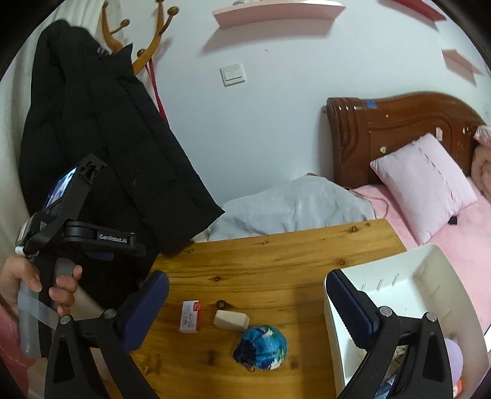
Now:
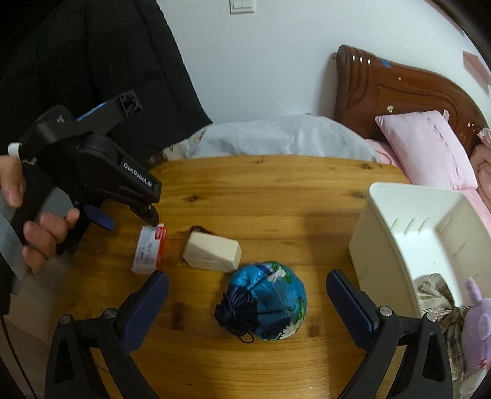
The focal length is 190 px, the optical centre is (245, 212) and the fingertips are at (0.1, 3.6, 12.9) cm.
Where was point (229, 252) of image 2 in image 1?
[240, 321]
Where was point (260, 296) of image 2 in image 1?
[257, 345]
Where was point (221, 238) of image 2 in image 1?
[236, 312]
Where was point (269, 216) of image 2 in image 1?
[271, 291]
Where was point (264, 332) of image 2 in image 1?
[260, 365]
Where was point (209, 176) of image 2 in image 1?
[227, 259]
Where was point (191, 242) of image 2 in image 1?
[217, 315]
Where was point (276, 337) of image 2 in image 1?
[267, 368]
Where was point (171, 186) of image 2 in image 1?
[199, 267]
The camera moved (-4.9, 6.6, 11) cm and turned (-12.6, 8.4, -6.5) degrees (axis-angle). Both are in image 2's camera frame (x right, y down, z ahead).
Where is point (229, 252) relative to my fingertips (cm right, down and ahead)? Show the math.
Same point in image 1: (240, 321)
Lens distortion: noticeable, but triangulation still works here
Without the rotation = (240, 321) rotated by (12.6, -8.4, 6.5) degrees = (204, 270)
Parallax in x = 204 - 229 = -25 px
Pixels from centre = 204 - 245 = -41 px
Depth = (focal length * move right - pixels from centre * move ahead) / parallax = (190 * (-4.9) - (-41) * 11) / (-25) = (-931 - (-451)) / (-25) = -480 / (-25) = 19.2 cm
Right of the camera = (x - centre x) * depth / focal length = (229 - 245) * 19.2 / 190 = -1.6 cm
Down from the camera = (y - centre y) * depth / focal length = (252 - 212) * 19.2 / 190 = 4.0 cm
Offset = (right, down, depth) - fingertips = (-1.6, 4.0, 19.2) - (0.1, 3.6, 12.9) = (-1.7, 0.4, 6.3) cm
Is that point where the fingertips would close? no
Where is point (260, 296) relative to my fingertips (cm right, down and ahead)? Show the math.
Same point in image 1: (257, 345)
Lens distortion: noticeable, but triangulation still works here
Without the rotation = (257, 345) rotated by (12.6, -8.4, 6.5) degrees = (218, 290)
Parallax in x = 218 - 260 = -42 px
Pixels from centre = 218 - 245 = -27 px
Depth = (focal length * move right - pixels from centre * move ahead) / parallax = (190 * (-4.9) - (-27) * 11) / (-42) = (-931 - (-297)) / (-42) = -634 / (-42) = 15.1 cm
Right of the camera: about 1.3 cm
Down from the camera: about 7.2 cm
Offset = (right, down, depth) - fingertips = (1.3, 7.2, 15.1) - (0.1, 3.6, 12.9) = (1.2, 3.6, 2.2) cm
Is that point where the fingertips would close? no
